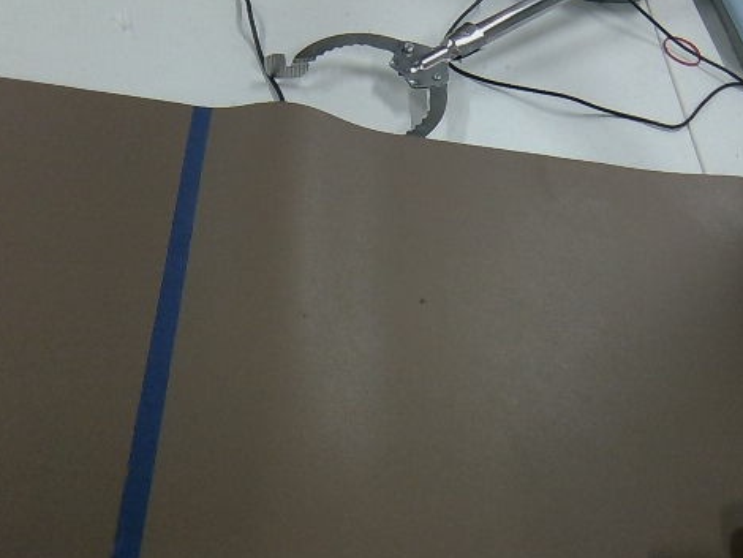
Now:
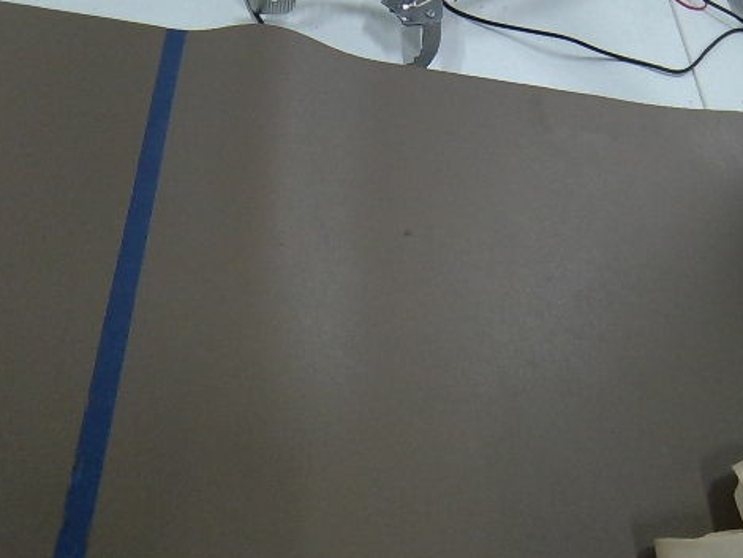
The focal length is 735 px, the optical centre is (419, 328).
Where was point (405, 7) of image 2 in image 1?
[413, 70]
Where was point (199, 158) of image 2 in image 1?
[227, 233]
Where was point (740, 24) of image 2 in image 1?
[732, 79]
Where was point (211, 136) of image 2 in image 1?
[237, 211]
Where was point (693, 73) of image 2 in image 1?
[688, 128]
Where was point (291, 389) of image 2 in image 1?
[317, 456]
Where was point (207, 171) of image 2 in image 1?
[234, 245]
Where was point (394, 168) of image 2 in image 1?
[409, 238]
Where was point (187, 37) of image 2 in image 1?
[212, 114]
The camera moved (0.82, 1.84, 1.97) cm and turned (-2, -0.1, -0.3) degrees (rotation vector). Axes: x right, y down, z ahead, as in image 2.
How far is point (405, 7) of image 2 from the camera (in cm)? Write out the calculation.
Match in image 1: (413, 70)
Lens distortion: small
Without the rotation = (413, 70) rotated by (2, 0.1, 0.3) degrees = (416, 41)
Shift in y = 41 − 7 = 34 px
Pixels from centre = 41 − 328 = -287 px
Depth = (focal length × move down − pixels from centre × move ahead) / shift = (735 × 1.84 − (-287) × 1.97) / 34 = (1352.4 − (-565.39)) / 34 = 1917.79 / 34 = 56.4 cm
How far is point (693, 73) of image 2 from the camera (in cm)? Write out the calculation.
Match in image 1: (688, 128)
Lens distortion: small
Without the rotation = (688, 128) rotated by (2, 0.1, 0.3) degrees = (693, 101)
Shift in y = 101 − 73 = 28 px
Pixels from centre = 101 − 328 = -227 px
Depth = (focal length × move down − pixels from centre × move ahead) / shift = (735 × 1.84 − (-227) × 1.97) / 28 = (1352.4 − (-447.19)) / 28 = 1799.59 / 28 = 64.3 cm
